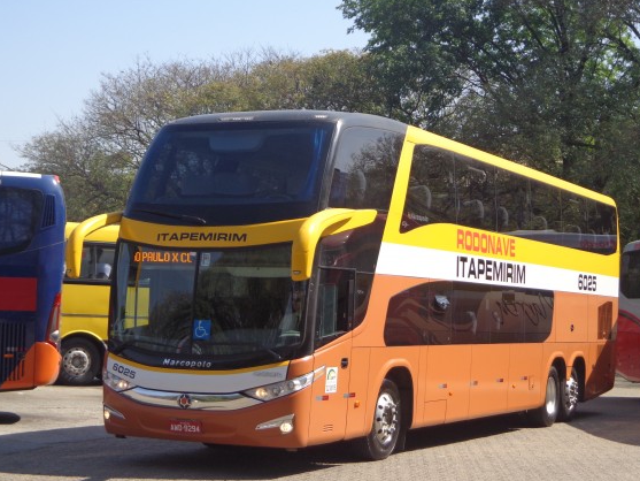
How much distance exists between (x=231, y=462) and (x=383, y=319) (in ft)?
7.77

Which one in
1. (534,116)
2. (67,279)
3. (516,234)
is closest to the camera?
(516,234)

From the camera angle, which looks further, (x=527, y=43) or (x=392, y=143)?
(x=527, y=43)

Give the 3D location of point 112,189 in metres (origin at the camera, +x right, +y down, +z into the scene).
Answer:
(-9.00, -2.21, 47.83)

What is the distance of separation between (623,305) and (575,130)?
8875 millimetres

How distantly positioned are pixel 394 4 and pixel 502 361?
22.2 meters

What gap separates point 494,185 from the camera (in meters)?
16.0

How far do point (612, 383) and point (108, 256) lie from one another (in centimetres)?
1039

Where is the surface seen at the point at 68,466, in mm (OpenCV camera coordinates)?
(-2585, 2319, 11349)

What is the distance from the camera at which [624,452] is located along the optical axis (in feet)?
47.2

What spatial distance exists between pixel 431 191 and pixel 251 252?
134 inches

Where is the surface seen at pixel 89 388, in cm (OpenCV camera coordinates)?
(-462, 295, 2209)

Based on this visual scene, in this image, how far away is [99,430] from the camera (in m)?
15.0

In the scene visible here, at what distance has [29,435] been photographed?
1422 cm

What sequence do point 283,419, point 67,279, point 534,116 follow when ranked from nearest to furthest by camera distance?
1. point 283,419
2. point 67,279
3. point 534,116

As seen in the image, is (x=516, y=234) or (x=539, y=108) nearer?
(x=516, y=234)

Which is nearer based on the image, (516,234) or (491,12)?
(516,234)

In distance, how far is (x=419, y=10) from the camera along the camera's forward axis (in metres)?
36.4

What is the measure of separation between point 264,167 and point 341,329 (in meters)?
1.91

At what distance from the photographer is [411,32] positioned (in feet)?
119

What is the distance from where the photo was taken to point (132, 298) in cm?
1173

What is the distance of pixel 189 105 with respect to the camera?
157 ft

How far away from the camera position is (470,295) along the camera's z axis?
15.1 meters
